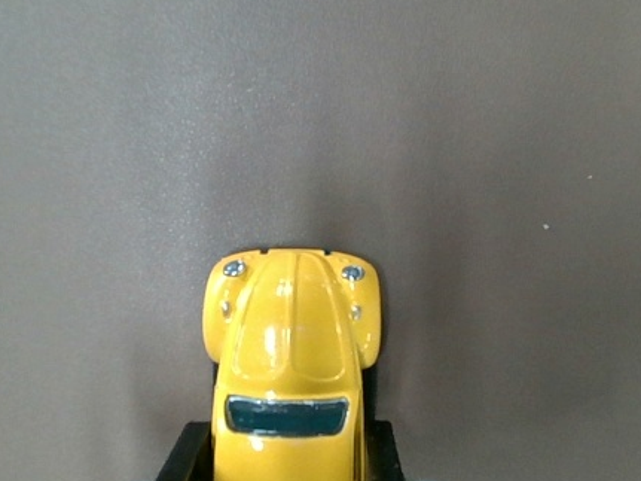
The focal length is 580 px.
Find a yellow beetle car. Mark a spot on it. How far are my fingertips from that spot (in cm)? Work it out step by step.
Where the fingertips would meet: pixel (286, 452), depth ≈ 16.4 cm
Yellow beetle car: pixel (290, 316), depth ≈ 14.2 cm
Ahead = object depth − fingertip depth = 14.2 − 16.4 = -2.2 cm
Right of the fingertips ≈ 0.2 cm
Down from the fingertips ≈ -4.2 cm
Straight-line distance = √(ahead² + right² + down²) = √((-2.2)² + 0.2² + (-4.2)²) = 4.7 cm
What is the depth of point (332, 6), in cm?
16.0
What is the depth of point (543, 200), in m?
0.163
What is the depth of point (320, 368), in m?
0.140
